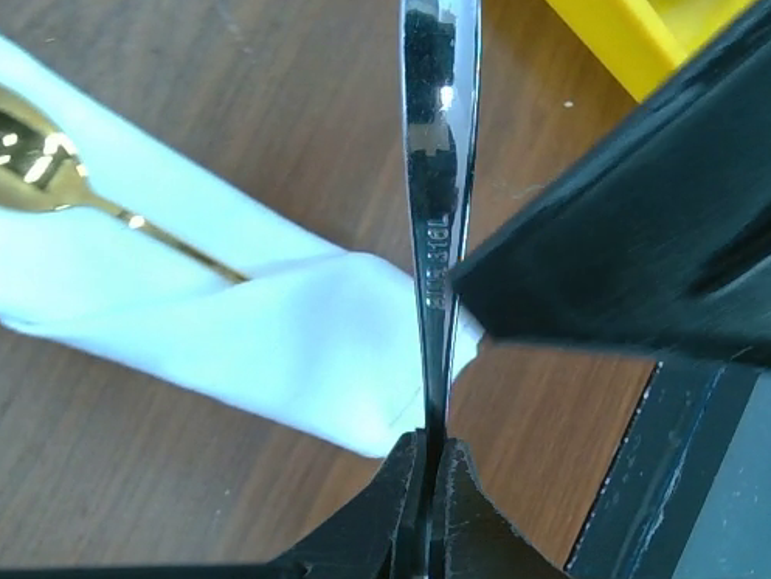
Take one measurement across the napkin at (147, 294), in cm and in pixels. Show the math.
Actual size ≈ 8.5 cm
Edge pixels: (110, 359), (217, 177)
Apparent size = √((217 - 110)² + (359 - 177)²) = 211 px
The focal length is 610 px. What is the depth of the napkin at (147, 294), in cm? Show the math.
Distance from the camera = focal length · actual size / apparent size = 610 · 8.5 / 211 = 24.6 cm
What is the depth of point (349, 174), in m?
0.30
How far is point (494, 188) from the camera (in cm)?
34.3
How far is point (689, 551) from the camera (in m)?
0.49
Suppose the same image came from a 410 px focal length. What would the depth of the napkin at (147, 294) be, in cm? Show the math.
Distance from the camera = focal length · actual size / apparent size = 410 · 8.5 / 211 = 16.5 cm
